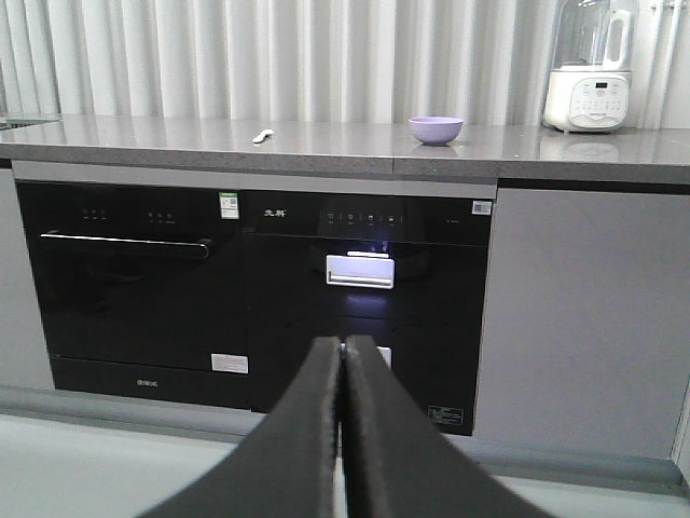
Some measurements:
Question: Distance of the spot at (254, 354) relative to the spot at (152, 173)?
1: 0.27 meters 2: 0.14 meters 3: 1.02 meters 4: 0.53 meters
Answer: 4

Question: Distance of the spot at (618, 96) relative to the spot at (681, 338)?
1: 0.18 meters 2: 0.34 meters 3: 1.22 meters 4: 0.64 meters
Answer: 4

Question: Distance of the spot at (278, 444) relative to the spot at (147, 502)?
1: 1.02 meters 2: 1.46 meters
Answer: 2

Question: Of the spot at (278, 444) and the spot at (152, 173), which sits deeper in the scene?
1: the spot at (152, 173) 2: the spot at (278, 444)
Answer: 1

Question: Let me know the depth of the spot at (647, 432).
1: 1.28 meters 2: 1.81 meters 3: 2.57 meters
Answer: 1

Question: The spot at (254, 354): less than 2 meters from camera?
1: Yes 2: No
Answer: 1

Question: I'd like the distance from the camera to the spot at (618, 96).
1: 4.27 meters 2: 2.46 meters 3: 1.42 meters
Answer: 3

